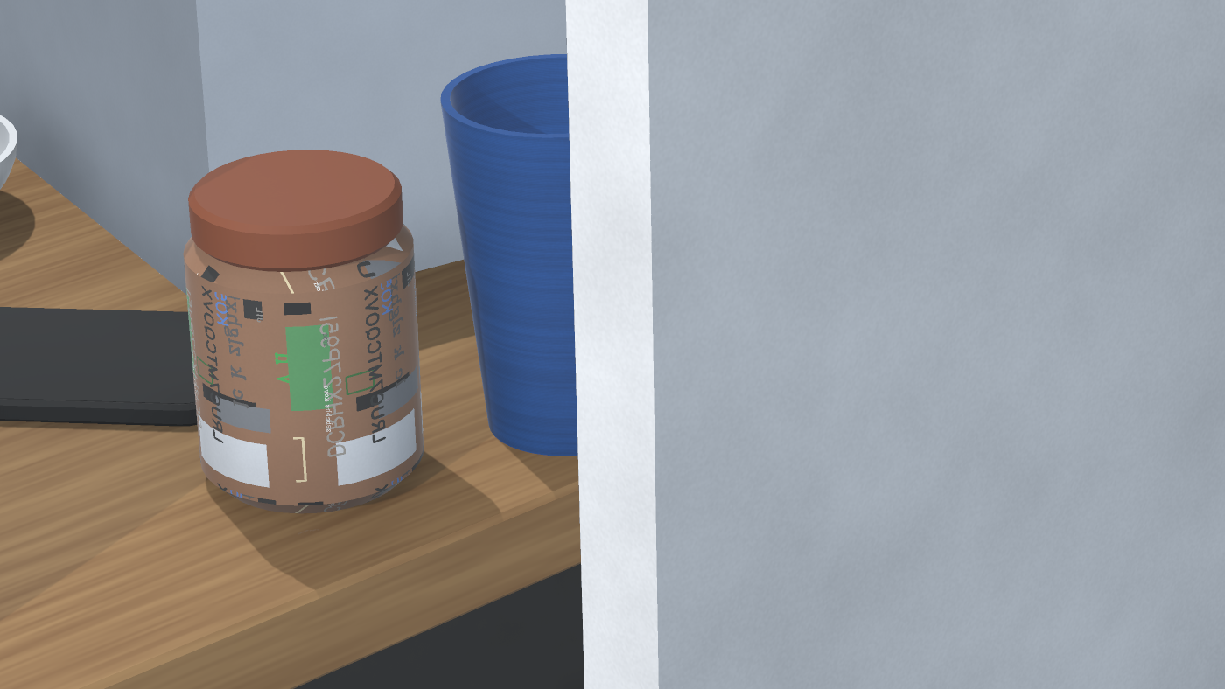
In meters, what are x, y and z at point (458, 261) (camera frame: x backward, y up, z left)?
(-1.199, 0.030, 0.056)

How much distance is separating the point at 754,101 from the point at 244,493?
0.51 meters

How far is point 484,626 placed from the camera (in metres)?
2.39

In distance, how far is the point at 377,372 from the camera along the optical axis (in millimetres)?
1008

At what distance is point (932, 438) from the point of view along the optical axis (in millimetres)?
593

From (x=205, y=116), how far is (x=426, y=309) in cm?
10.6

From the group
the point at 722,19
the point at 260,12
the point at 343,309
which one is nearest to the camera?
the point at 722,19

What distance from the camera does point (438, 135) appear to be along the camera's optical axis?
1.18 m

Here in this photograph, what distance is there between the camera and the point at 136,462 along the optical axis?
1.06m

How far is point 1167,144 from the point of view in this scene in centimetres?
61.2

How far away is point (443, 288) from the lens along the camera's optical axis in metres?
1.18

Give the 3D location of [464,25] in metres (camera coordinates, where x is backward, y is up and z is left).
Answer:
(-1.165, 0.113, 0.053)

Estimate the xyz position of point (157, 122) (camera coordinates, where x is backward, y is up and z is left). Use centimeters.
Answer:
(-116.1, 7.9, 16.1)

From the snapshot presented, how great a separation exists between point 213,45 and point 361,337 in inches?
6.42

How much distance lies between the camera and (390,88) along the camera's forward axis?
45.58 inches

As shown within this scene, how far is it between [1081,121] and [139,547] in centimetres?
48.4

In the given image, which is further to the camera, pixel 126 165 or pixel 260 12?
pixel 126 165

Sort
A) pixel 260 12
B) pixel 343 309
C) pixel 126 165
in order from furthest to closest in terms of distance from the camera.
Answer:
pixel 126 165 > pixel 260 12 > pixel 343 309

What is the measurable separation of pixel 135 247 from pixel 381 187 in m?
0.23

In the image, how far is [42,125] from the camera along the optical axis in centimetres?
126.5

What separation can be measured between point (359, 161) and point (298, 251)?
0.06 m
